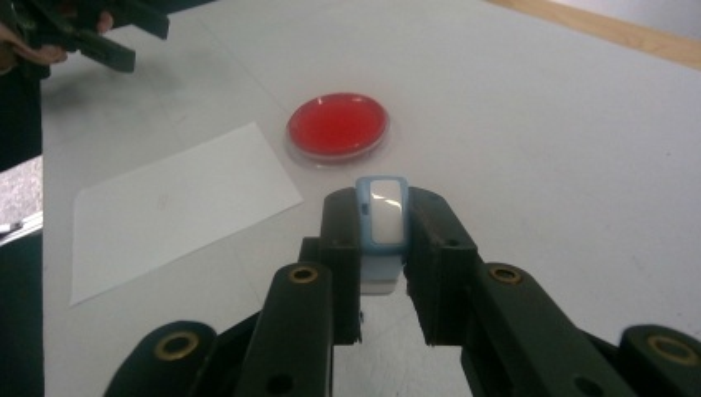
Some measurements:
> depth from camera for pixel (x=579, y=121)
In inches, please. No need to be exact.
About 11 inches from the camera.
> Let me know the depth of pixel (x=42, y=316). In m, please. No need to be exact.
Roughly 0.21 metres.
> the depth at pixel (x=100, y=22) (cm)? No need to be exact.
It's 35 centimetres away.
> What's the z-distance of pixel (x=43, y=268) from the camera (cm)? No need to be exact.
Somewhere near 23 centimetres.
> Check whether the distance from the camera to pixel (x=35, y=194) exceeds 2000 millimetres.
No
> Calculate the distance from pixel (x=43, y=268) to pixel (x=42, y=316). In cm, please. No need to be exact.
Just about 4 centimetres.
